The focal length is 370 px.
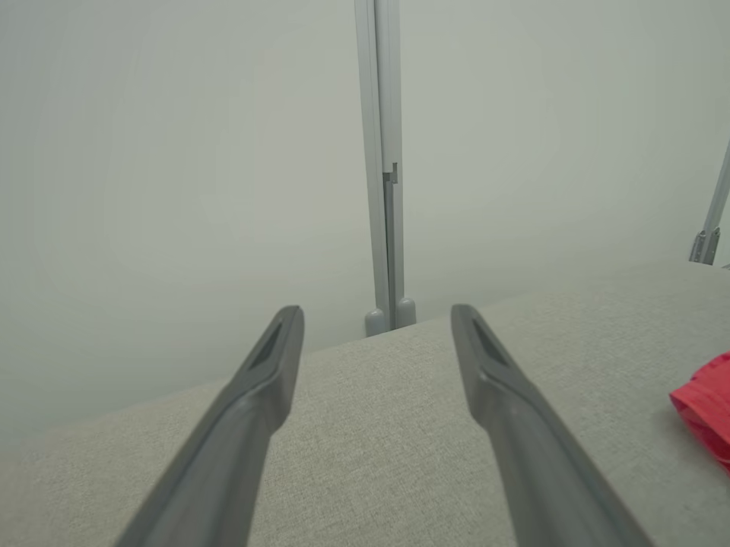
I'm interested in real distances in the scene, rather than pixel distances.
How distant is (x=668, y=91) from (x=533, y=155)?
0.40 meters

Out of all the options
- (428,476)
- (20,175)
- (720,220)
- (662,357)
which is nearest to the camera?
(428,476)

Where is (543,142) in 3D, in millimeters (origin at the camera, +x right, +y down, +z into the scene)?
(360, -265, 733)

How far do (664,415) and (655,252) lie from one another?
0.95 m

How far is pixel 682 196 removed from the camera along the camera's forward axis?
0.94m

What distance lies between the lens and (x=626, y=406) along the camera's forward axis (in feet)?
0.85

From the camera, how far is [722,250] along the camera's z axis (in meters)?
1.03

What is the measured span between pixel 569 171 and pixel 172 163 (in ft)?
2.47

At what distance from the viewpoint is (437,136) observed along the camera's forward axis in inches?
25.84

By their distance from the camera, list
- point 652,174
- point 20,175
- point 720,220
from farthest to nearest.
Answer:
point 720,220
point 652,174
point 20,175

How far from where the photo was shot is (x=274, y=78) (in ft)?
1.76

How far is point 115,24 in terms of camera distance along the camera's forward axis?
45.5 centimetres

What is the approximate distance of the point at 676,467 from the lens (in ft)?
0.68

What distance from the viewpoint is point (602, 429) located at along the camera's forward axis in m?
0.24

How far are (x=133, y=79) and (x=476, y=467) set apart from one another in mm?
572

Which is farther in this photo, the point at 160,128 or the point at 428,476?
the point at 160,128

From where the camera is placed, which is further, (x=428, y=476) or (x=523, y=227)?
(x=523, y=227)

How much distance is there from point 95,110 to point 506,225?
0.71 metres

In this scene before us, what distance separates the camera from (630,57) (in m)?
0.73

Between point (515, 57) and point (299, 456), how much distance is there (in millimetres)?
724

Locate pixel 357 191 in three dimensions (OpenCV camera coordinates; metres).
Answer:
(-0.012, -0.139, 0.632)

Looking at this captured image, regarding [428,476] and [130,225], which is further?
[130,225]

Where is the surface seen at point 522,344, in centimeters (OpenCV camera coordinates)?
(15.5, 7.0, 35.4)
